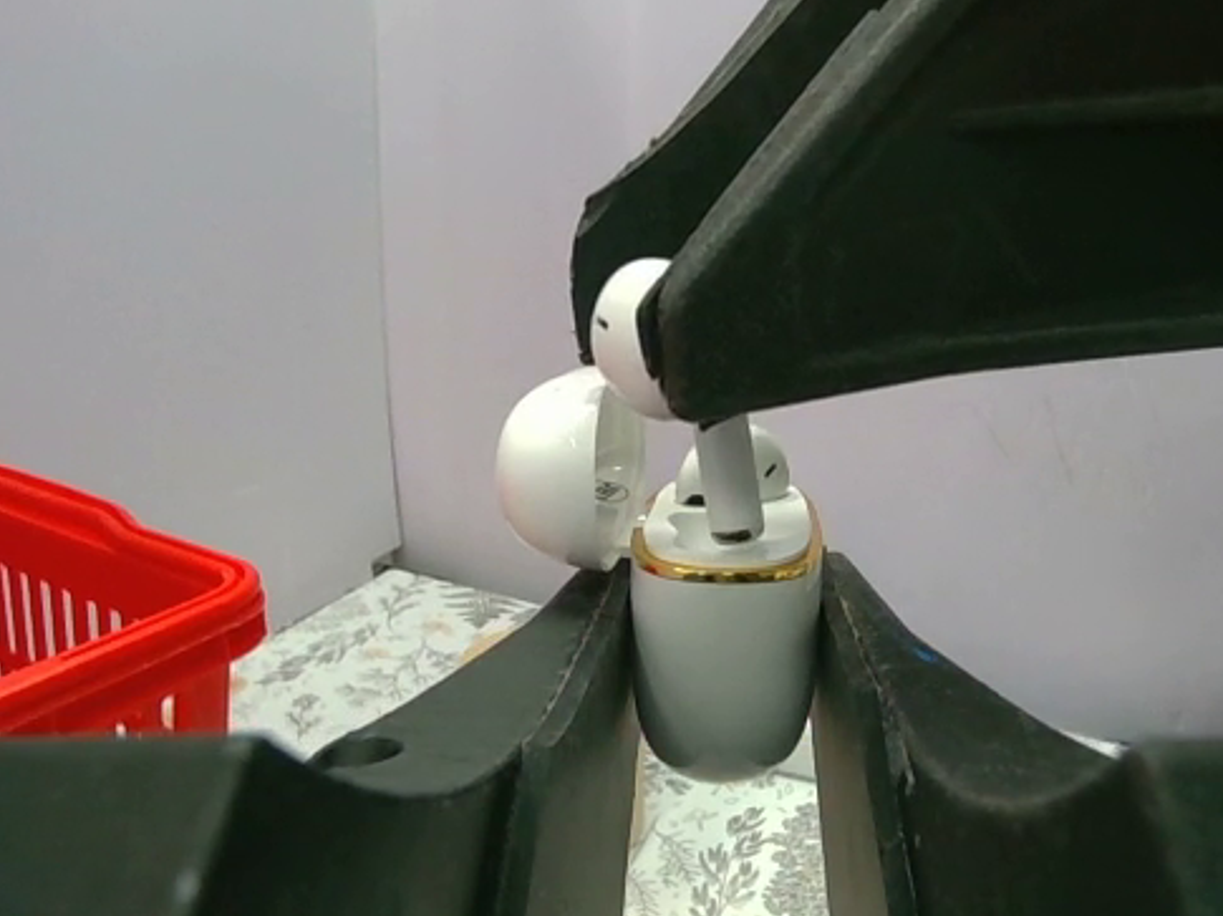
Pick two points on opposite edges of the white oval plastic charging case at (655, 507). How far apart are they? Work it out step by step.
Physical span ≈ 5.2 cm
Edges: (572, 375), (800, 735)
Apparent span = √((800 - 572)² + (735 - 375)²) = 426 px
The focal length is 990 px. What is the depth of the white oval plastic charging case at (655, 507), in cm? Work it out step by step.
Distance from the camera = focal length × physical span / apparent span = 990 × 5.2 / 426 = 12.1 cm
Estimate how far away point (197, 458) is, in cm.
72.4
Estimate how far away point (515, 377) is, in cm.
85.5
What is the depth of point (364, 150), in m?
0.83
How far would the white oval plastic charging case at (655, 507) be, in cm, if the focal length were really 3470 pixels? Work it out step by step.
Distance from the camera = focal length × physical span / apparent span = 3470 × 5.2 / 426 = 42.4 cm
